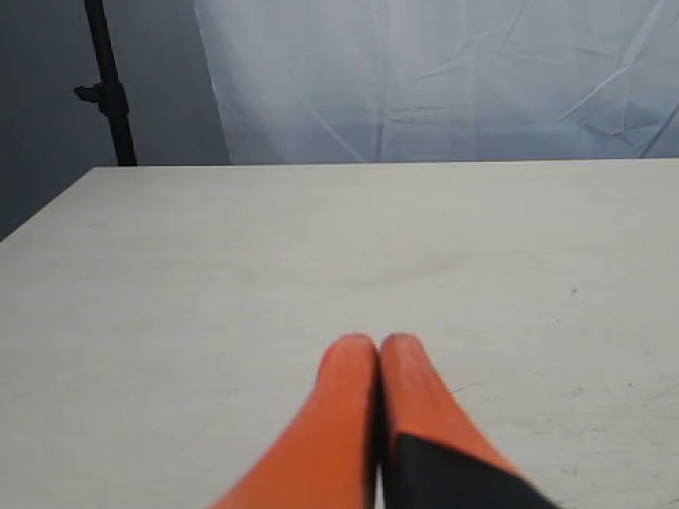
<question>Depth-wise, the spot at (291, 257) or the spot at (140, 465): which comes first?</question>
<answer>It looks like the spot at (140, 465) is nearer.</answer>
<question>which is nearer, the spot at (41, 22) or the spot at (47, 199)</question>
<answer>The spot at (41, 22) is in front.</answer>
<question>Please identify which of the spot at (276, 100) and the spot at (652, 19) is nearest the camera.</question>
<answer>The spot at (652, 19), it seems.</answer>
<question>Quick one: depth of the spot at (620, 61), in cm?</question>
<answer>68.1 cm from the camera.</answer>
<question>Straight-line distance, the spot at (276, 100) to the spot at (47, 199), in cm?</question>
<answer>approx 68.0 cm</answer>
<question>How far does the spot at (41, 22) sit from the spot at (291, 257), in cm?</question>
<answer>My estimate is 76.2 cm.</answer>
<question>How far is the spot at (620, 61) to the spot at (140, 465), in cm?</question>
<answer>Estimated: 58.8 cm.</answer>
